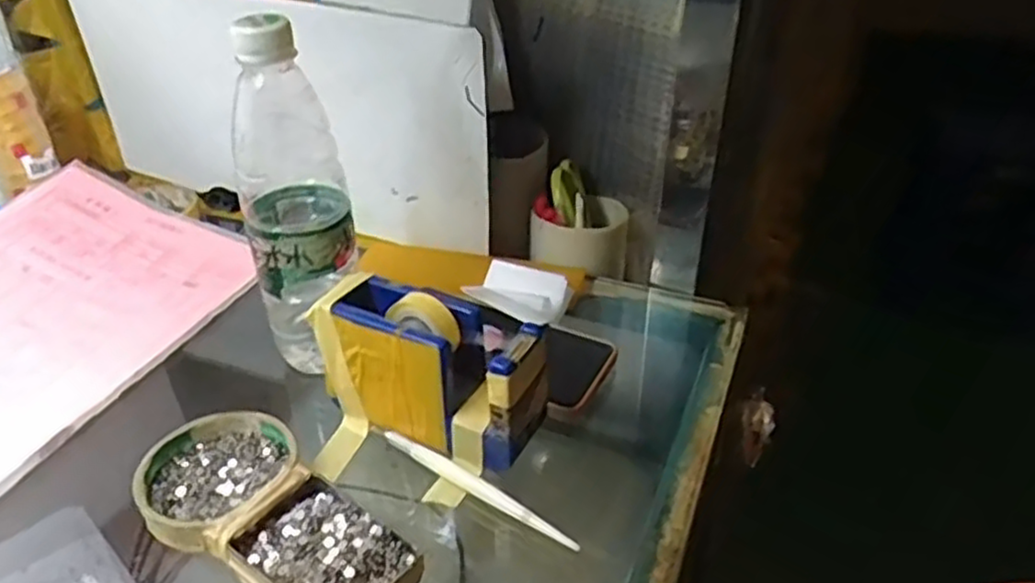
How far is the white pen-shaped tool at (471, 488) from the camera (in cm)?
41.1
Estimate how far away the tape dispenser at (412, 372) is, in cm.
43.3
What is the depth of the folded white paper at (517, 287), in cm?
54.3
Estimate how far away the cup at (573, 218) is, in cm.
63.7
